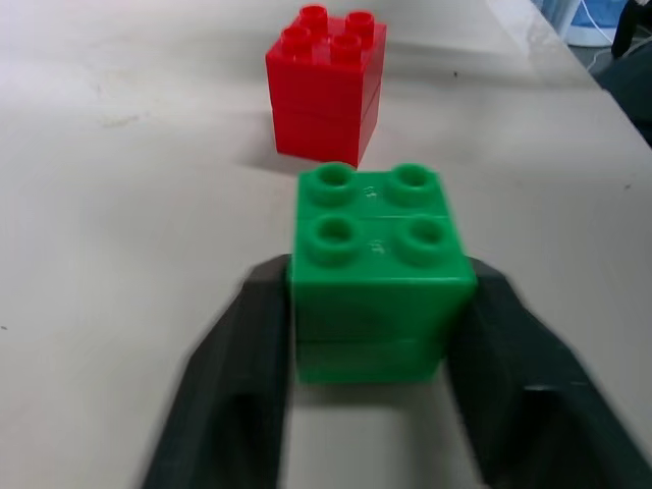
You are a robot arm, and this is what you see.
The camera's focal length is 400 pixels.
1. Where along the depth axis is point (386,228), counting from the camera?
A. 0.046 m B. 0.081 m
B. 0.081 m
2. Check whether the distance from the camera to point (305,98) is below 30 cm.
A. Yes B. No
A. Yes
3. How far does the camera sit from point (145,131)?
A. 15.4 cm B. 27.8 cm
A. 15.4 cm
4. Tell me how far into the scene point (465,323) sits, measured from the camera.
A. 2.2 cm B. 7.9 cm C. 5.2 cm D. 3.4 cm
B. 7.9 cm
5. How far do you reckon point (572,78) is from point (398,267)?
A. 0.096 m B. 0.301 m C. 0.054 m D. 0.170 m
D. 0.170 m
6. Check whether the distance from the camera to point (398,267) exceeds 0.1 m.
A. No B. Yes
A. No
